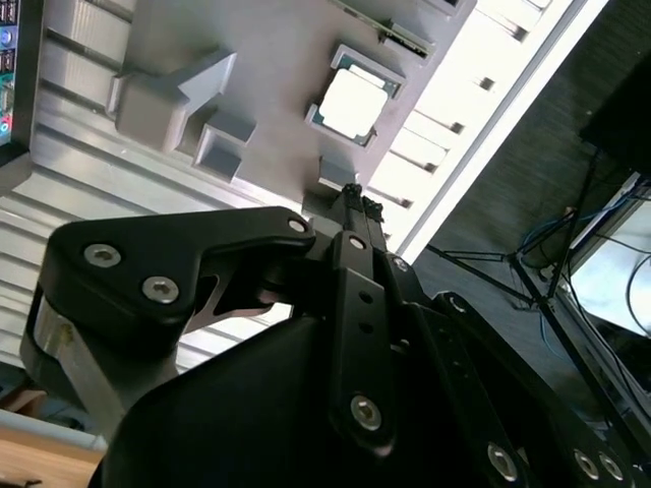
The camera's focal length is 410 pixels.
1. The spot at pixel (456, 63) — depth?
30.9 cm
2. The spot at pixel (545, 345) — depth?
161.3 cm
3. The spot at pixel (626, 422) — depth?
77.3 cm
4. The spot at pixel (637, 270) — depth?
125.5 cm
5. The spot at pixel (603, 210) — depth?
102.4 cm
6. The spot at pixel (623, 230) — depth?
117.6 cm
